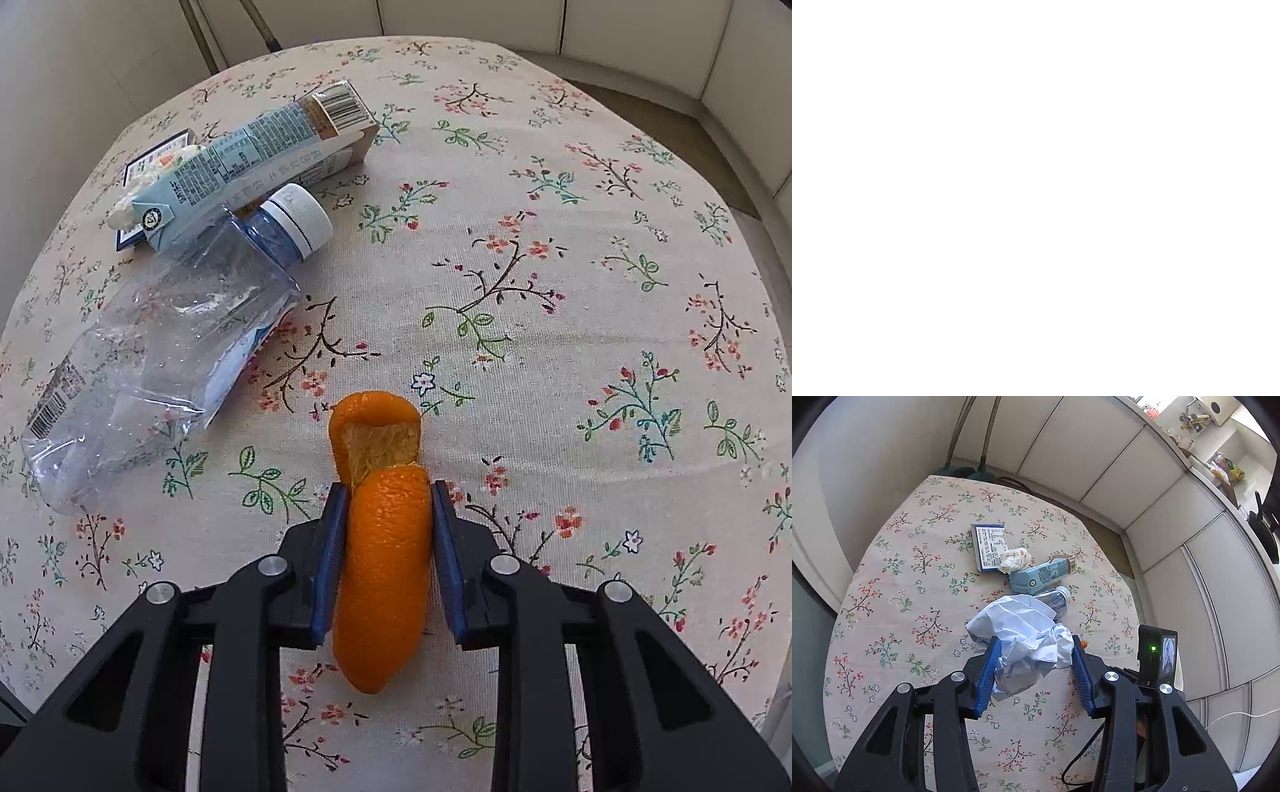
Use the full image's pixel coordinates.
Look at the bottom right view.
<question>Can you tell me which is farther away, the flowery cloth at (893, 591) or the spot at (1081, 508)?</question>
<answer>the spot at (1081, 508)</answer>
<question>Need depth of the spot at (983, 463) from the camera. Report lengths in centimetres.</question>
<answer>62.4 centimetres</answer>
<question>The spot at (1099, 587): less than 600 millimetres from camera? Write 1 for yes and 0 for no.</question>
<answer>1</answer>
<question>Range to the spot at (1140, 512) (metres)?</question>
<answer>1.021 metres</answer>
